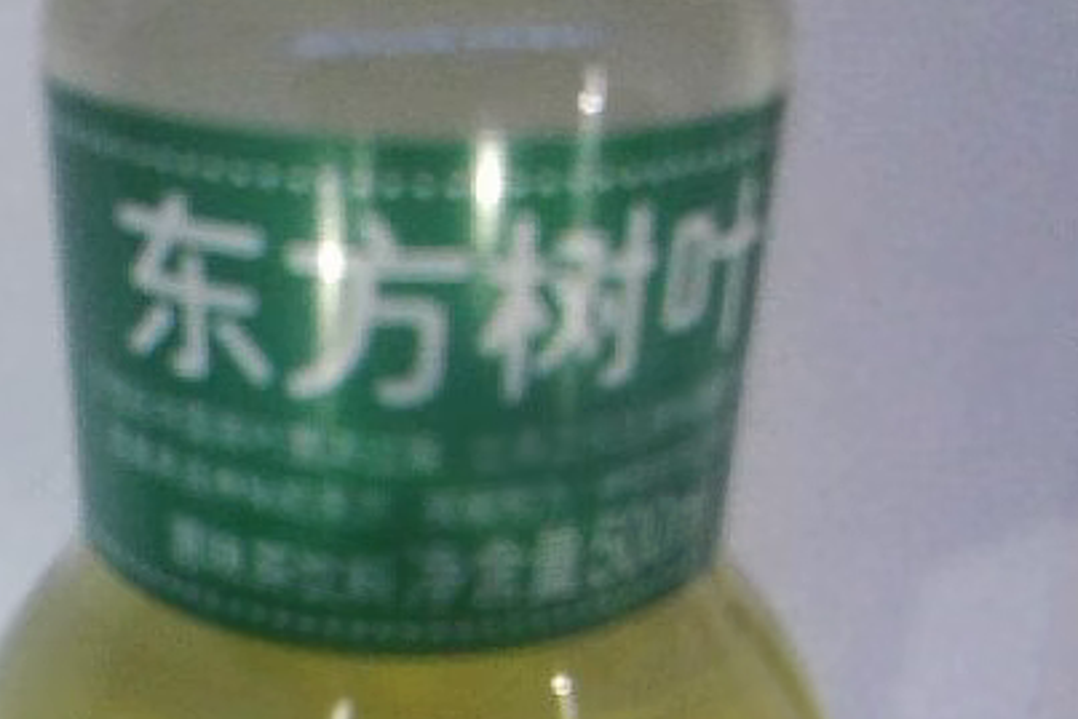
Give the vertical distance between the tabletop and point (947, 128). ~0 cm
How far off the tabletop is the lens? ~14 cm
